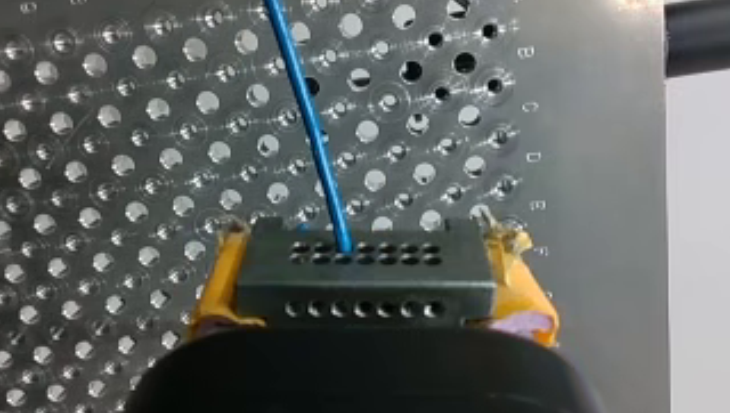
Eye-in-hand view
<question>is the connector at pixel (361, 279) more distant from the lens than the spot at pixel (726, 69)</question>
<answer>No.</answer>
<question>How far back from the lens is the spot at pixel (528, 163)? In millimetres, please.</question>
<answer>290 mm.</answer>
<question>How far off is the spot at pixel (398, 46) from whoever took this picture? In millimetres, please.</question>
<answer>275 mm.</answer>
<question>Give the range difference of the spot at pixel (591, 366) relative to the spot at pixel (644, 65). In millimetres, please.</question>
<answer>42 mm.</answer>
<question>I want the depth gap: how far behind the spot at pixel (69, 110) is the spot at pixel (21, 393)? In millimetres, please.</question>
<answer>44 mm.</answer>
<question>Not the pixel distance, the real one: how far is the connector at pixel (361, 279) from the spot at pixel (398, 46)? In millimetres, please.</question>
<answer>180 mm.</answer>
